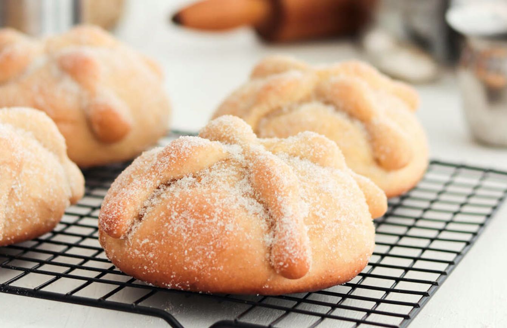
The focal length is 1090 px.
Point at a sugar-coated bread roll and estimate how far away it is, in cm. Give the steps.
Pixel: (241, 214)
Endpoints: (99, 216), (385, 210)
Apparent size = sqrt((385 - 99)**2 + (216 - 210)**2) = 286 px
Real size ~ 11.0 cm
Depth = focal length * real size / apparent size = 1090 * 11.0 / 286 = 41.9 cm
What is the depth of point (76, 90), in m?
0.56
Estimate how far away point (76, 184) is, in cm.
49.4
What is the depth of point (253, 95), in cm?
53.4
